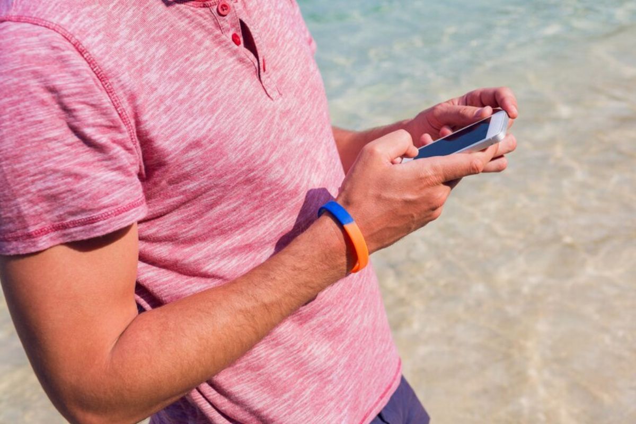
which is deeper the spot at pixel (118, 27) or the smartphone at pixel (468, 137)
The smartphone at pixel (468, 137).
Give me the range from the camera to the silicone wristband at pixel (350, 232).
100.3 centimetres.
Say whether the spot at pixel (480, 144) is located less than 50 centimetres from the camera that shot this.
No.
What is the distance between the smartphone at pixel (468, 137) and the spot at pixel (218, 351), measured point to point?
34.0 centimetres.
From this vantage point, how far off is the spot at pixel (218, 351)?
97.5 centimetres.
